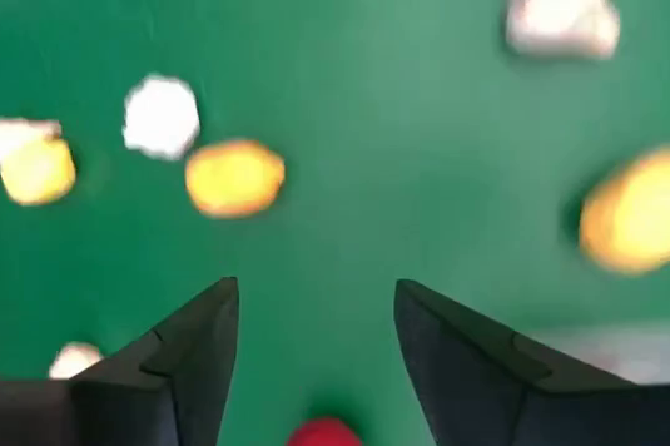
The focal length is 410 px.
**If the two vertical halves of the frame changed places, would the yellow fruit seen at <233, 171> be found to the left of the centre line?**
no

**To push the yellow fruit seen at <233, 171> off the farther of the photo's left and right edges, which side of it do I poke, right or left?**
left

